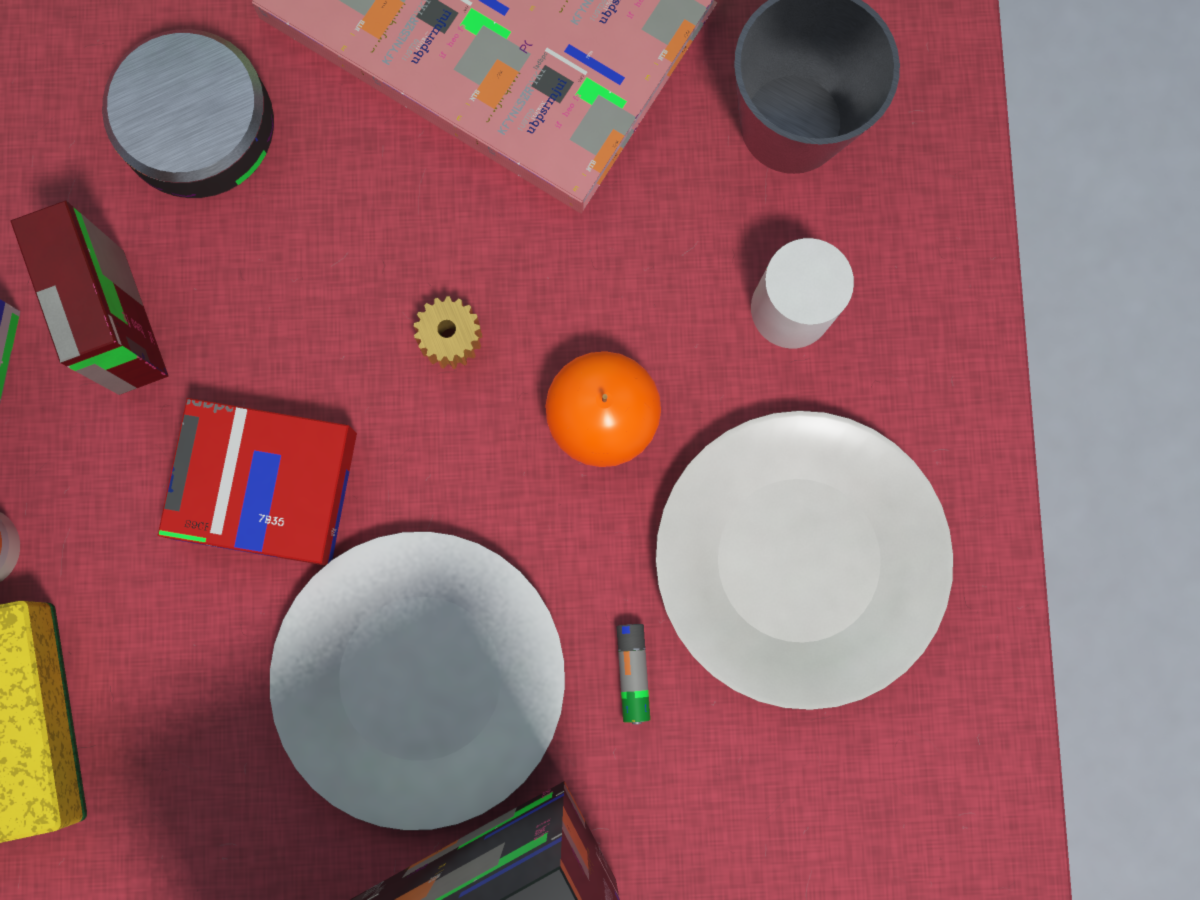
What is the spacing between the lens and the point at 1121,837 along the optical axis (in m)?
1.313

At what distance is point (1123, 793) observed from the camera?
51.91 inches

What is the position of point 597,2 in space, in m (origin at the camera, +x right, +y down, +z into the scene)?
(-0.001, -0.245, 0.755)

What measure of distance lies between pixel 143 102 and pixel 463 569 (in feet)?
0.978

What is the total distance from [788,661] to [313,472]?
0.868 feet

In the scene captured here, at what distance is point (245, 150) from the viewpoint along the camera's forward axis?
28.65 inches

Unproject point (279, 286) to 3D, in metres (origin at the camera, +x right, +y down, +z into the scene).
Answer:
(-0.174, -0.089, 0.750)

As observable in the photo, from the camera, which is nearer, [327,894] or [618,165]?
[327,894]

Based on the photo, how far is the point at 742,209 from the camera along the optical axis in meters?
0.761

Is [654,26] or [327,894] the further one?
[654,26]

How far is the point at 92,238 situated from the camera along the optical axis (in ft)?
2.258

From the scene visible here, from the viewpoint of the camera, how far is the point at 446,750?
0.714m

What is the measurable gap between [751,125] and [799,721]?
1.021 feet

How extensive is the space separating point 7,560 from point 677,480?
35.2 centimetres

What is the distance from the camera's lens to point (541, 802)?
672 millimetres

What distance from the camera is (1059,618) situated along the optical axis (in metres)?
1.340

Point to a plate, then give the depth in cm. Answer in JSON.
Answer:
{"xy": [804, 560], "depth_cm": 73.1}
